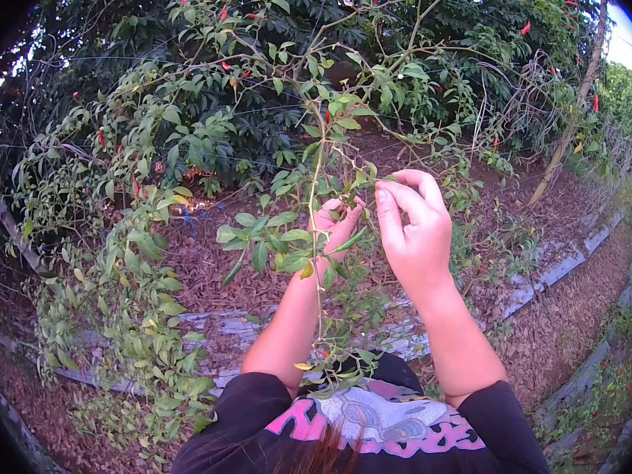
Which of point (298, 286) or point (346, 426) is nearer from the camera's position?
point (346, 426)

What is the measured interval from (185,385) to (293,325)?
0.602 ft

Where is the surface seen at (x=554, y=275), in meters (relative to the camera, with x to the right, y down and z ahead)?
(2.276, 0.368, 1.444)

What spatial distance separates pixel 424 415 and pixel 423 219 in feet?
0.80

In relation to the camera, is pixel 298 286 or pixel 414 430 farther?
pixel 298 286

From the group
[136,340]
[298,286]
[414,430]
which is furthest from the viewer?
[298,286]

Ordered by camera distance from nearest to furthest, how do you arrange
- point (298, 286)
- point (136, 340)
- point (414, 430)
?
point (414, 430) < point (136, 340) < point (298, 286)

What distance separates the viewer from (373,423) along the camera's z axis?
0.707 ft

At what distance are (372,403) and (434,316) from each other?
155mm

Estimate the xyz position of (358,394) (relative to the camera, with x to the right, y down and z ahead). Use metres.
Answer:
(0.056, 0.219, 0.283)

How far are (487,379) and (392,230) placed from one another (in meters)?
0.25

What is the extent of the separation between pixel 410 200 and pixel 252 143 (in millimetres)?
2188

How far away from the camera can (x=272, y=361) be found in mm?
324

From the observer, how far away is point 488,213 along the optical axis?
2119 mm

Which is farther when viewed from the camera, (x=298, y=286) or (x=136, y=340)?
(x=298, y=286)

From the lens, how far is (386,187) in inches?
9.49

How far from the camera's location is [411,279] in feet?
0.76

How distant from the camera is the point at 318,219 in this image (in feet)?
1.12

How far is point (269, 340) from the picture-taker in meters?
0.34

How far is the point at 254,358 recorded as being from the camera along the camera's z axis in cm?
33.2

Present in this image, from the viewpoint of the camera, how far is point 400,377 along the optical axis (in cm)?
45.0

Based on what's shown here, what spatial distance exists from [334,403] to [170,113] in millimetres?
415

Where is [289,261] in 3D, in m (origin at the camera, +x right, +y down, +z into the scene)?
(-0.026, 0.024, 0.233)
